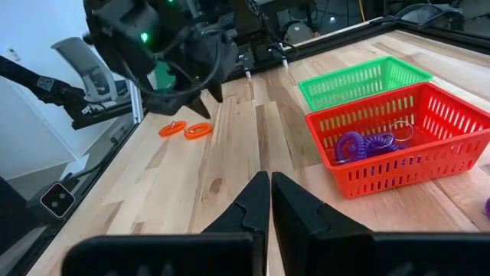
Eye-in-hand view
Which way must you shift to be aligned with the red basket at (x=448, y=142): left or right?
Right, I think.
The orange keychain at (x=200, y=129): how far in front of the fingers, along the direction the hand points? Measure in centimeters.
39.1 centimeters along the approach axis.
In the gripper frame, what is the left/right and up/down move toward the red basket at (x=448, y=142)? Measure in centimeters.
You'd move 16.9 centimeters right and 2.4 centimeters down.
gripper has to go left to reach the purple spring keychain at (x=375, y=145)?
No.
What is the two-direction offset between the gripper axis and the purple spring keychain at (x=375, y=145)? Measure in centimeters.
Shift 13.5 centimeters right and 4.9 centimeters down.
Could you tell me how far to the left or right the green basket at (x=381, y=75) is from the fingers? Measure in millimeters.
206 millimeters right or so.
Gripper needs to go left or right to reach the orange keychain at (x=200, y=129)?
The answer is left.
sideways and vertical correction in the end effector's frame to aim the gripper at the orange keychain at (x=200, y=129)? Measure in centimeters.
Move 10.8 centimeters left and 10.7 centimeters down.
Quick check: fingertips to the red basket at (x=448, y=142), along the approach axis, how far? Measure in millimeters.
About 109 millimeters along the axis.
